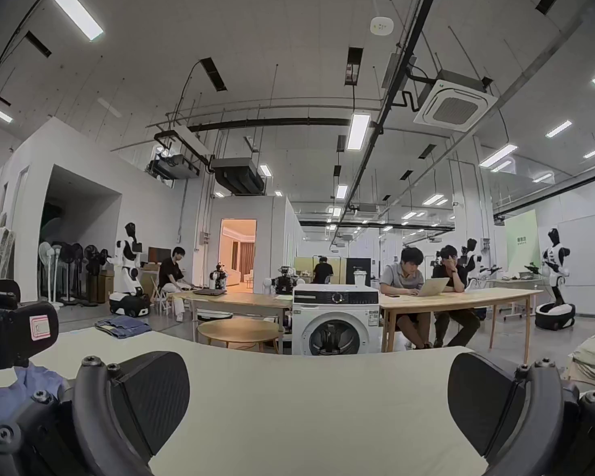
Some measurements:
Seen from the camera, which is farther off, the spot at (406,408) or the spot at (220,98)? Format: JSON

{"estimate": "spot at (220,98)"}

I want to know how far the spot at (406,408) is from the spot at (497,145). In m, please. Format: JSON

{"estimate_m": 9.06}

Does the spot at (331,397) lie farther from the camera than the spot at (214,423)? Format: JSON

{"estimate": true}

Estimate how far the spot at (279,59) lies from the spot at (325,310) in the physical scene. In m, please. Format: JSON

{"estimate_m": 5.14}

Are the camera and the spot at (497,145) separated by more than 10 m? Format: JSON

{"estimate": false}

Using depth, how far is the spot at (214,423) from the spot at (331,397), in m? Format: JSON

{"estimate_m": 0.37}

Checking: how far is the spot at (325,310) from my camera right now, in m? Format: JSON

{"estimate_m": 1.47}

